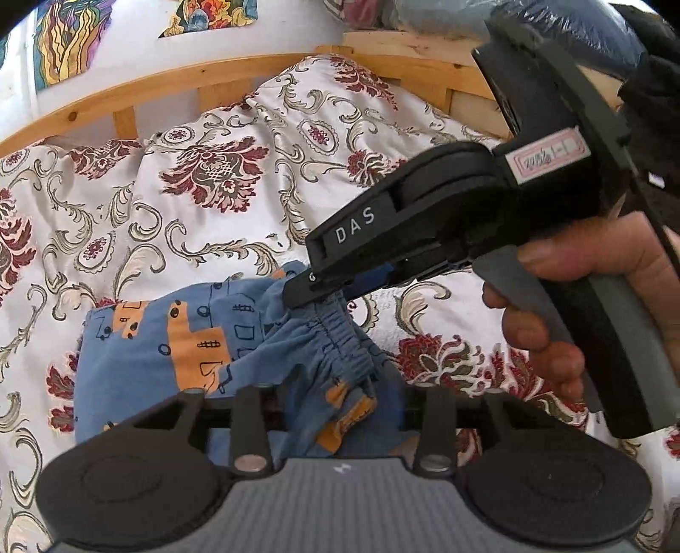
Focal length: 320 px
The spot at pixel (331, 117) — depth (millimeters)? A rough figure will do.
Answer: It's about 469 millimetres away.
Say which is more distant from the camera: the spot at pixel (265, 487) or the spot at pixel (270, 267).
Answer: It's the spot at pixel (270, 267).
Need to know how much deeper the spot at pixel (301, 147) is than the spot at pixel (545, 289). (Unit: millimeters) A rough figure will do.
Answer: by 324 millimetres
